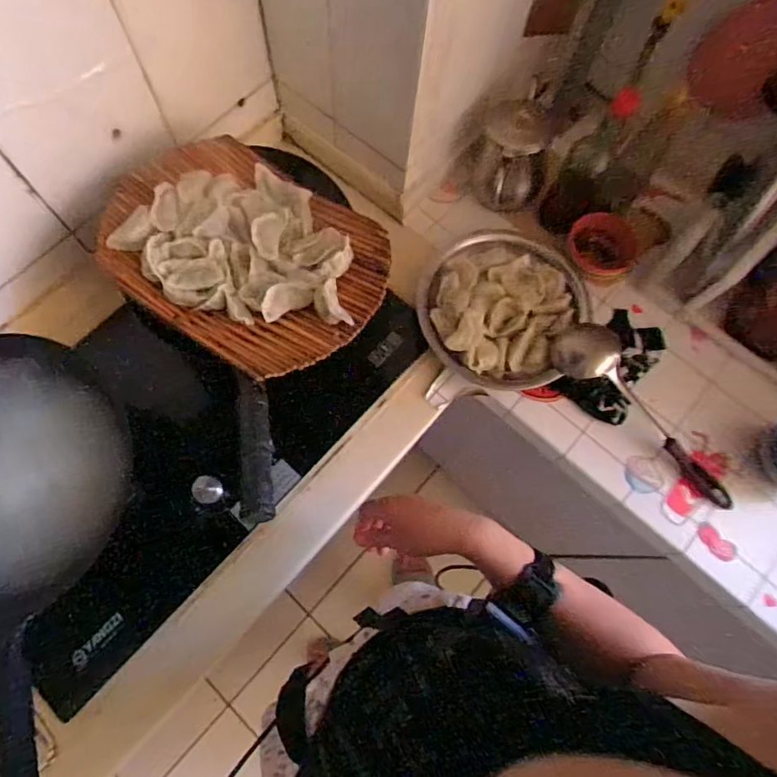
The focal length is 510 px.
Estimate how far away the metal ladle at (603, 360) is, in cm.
72.5
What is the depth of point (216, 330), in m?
0.64
